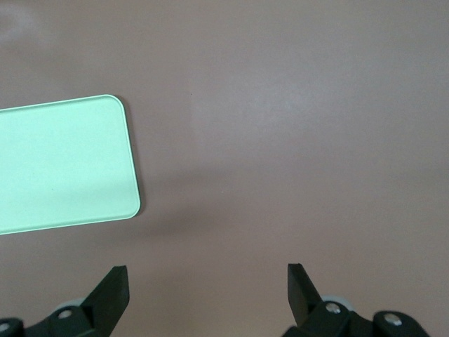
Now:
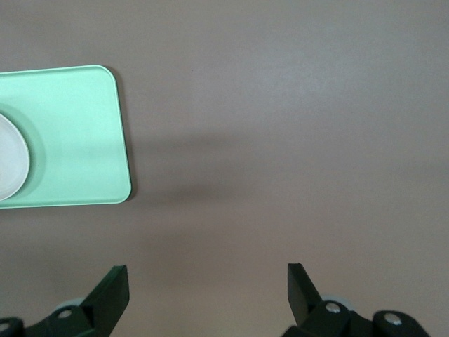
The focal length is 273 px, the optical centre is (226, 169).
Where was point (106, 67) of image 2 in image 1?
[115, 95]
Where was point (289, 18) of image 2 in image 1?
[272, 47]
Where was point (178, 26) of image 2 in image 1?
[178, 58]
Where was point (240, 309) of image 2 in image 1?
[249, 315]
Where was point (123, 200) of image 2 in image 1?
[133, 215]
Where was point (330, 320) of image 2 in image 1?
on the gripper
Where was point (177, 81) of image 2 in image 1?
[179, 105]
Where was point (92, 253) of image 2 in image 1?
[103, 271]
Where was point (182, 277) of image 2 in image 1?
[191, 288]
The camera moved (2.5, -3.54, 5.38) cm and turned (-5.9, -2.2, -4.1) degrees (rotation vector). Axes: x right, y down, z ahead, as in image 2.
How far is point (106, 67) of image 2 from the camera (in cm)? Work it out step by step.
Same point in image 1: (115, 95)
Lens distortion: small
With the camera's turn undone = (115, 95) rotated by (5.9, 2.2, 4.1) degrees = (130, 58)
Disparity in x = 130 - 106 = 24 px
Pixels from centre = 130 - 226 = -96 px
Depth = (focal length * move right - pixels from centre * move ahead) / disparity = (273 * 2.5 - (-96) * 5.38) / 24 = (682.5 - (-516.48)) / 24 = 1198.98 / 24 = 50.0 cm
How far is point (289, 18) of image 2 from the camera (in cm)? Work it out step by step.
Same point in image 1: (272, 47)
Lens distortion: small
With the camera's turn undone = (272, 47) rotated by (5.9, 2.2, 4.1) degrees = (296, 15)
Disparity in x = 296 - 289 = 7 px, too small to triangulate
Depth by eye ~ 45.7 cm
